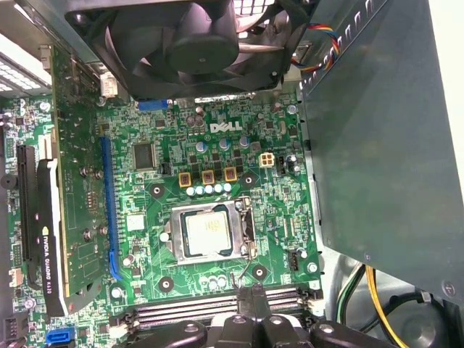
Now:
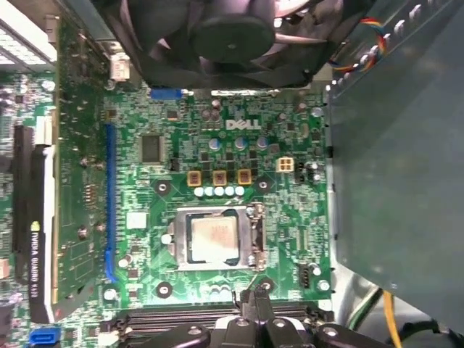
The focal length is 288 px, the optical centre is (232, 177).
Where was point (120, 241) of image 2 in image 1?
[122, 243]
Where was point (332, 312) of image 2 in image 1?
[321, 290]
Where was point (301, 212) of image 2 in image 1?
[285, 202]
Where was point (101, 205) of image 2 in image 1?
[102, 210]
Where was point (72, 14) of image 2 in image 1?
[62, 43]
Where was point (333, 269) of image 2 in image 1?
[321, 252]
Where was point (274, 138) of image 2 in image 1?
[255, 136]
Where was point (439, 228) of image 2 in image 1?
[393, 199]
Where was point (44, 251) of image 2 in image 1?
[55, 251]
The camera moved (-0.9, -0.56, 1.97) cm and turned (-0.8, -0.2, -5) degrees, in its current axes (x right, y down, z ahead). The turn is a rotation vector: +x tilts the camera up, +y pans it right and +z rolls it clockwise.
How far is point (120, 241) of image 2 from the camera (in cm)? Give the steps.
In image 1: (122, 243)
Lens distortion: small
Without the rotation = (122, 243) rotated by (0.8, 0.2, 5) degrees = (118, 229)
Disparity in y = 229 - 241 = -12 px
Pixels from centre = 229 - 177 = 52 px
Depth = (focal length · move down - pixels from centre · move ahead) / disparity = (288 · (-0.56) - 52 · 1.97) / (-12) = (-161.28 - 102.44) / (-12) = -263.72 / (-12) = 22.0 cm
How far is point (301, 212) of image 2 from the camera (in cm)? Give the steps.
In image 1: (285, 202)
Lens distortion: small
Without the rotation = (285, 202) rotated by (0.8, 0.2, 5) degrees = (284, 203)
Disparity in x = 284 - 301 = -17 px
Pixels from centre = 284 - 232 = 52 px
Depth = (focal length · move right - pixels from centre · move ahead) / disparity = (288 · (-0.9) - 52 · 1.97) / (-17) = (-259.2 - 102.44) / (-17) = -361.64 / (-17) = 21.3 cm
